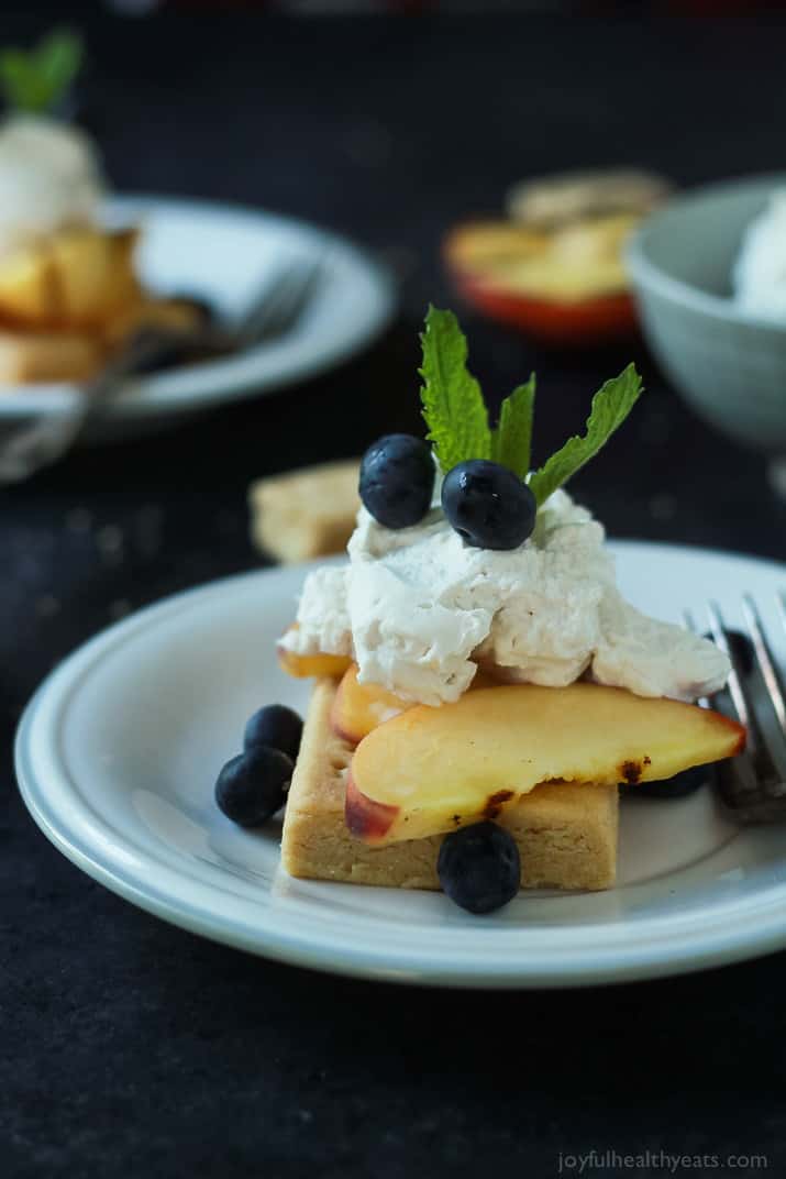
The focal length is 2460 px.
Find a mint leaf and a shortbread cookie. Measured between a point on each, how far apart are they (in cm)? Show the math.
Mint leaf: at (452, 394), depth: about 47.3 cm
Shortbread cookie: at (534, 823), depth: about 44.2 cm
Offset in the image plane: about 8.1 cm
Depth offset = 47.3 - 44.2 = 3.1 cm
Distance = sqrt(offset in the image plane^2 + depth offset^2) = sqrt(8.1^2 + 3.1^2) = 8.7 cm
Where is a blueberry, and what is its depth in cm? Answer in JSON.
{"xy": [397, 480], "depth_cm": 47.0}
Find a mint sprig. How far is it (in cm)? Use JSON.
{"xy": [517, 412], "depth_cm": 47.4}
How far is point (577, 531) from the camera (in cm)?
46.8
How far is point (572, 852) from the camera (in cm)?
44.2
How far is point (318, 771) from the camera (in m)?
0.46
